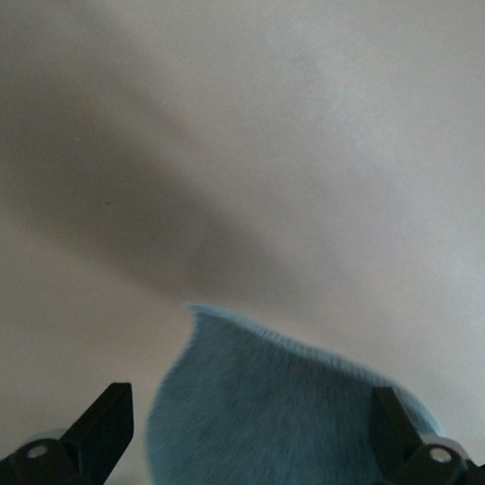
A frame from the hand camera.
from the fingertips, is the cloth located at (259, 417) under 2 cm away No.
